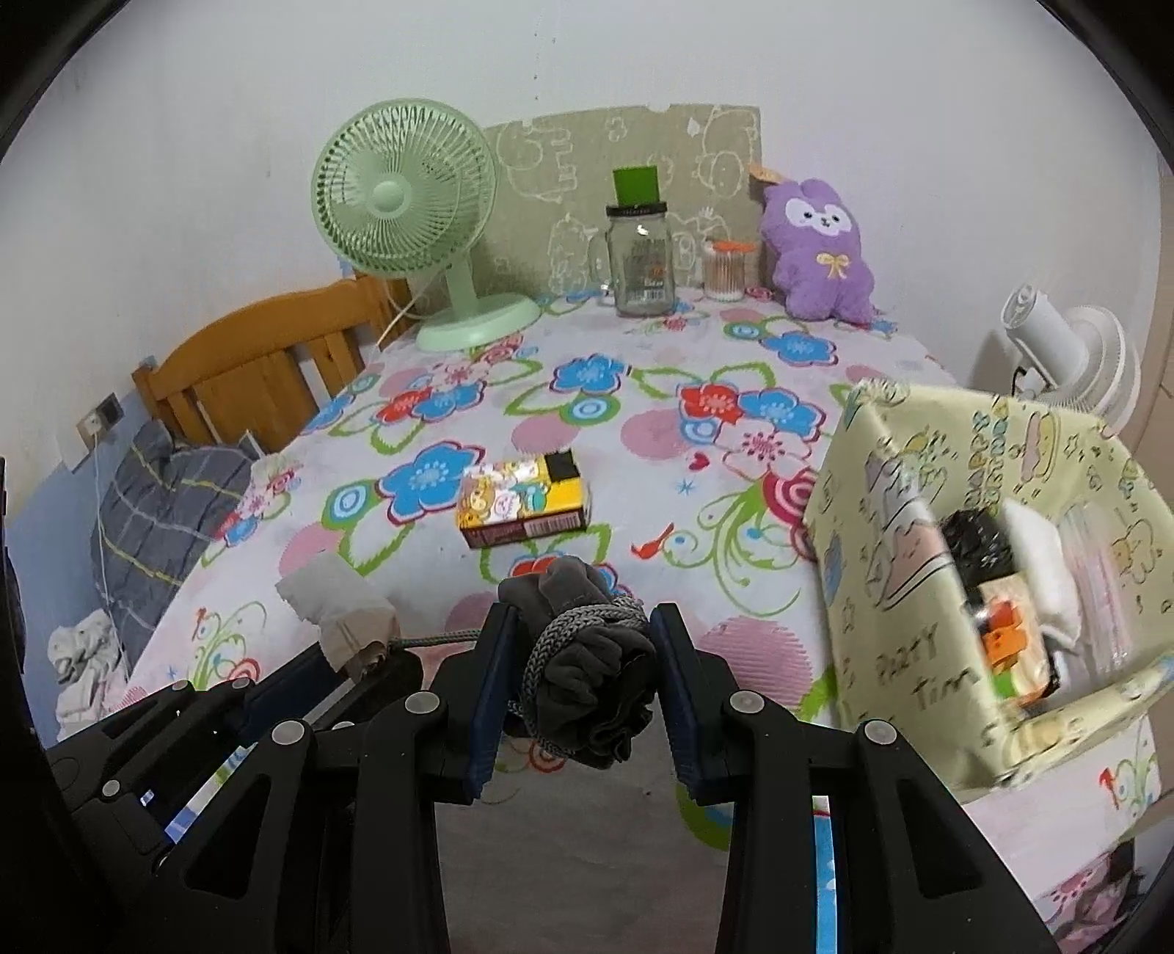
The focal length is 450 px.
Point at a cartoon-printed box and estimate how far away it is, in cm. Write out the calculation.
Position in the image: (523, 498)
Edge pixels: (456, 510), (585, 487)
Apparent span = sqrt((585 - 456)^2 + (510 - 487)^2) = 131 px
Physical span ≈ 7.6 cm
Distance = focal length * physical span / apparent span = 450 * 7.6 / 131 = 26.1 cm
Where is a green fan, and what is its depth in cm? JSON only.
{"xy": [405, 183], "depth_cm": 34.5}
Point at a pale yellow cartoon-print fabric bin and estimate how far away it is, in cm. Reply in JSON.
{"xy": [915, 455], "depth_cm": 16.9}
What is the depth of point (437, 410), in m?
0.406
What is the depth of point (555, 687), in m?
0.098
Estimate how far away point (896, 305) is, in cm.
55.0
